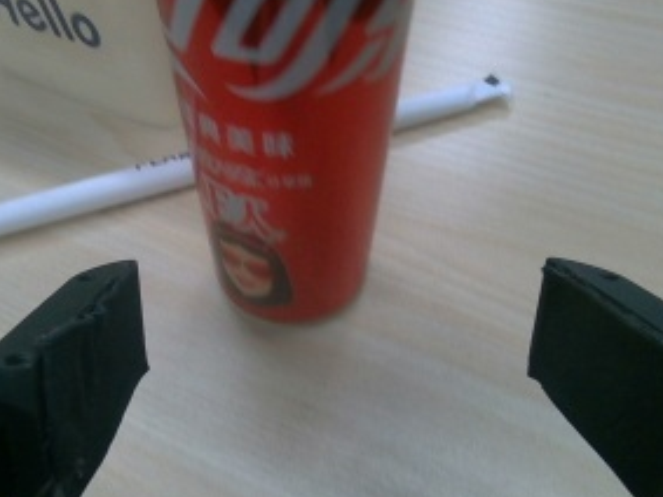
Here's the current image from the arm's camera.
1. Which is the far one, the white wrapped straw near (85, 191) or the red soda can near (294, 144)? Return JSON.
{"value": "white wrapped straw"}
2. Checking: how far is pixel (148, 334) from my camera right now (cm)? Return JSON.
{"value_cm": 17.5}
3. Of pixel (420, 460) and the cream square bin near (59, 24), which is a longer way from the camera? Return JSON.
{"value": "cream square bin near (59, 24)"}
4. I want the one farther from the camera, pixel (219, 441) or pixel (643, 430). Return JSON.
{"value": "pixel (219, 441)"}
